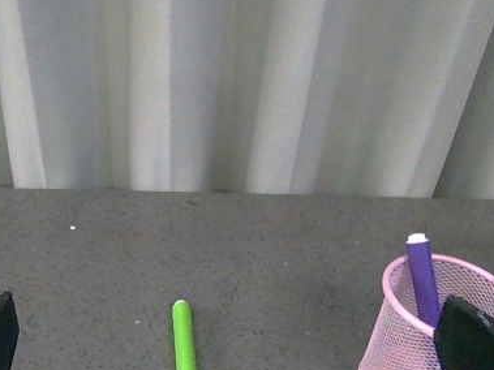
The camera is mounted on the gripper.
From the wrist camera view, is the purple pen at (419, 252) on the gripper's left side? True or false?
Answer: false
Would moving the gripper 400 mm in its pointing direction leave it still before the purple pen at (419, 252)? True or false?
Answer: false
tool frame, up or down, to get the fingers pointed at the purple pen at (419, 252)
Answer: down
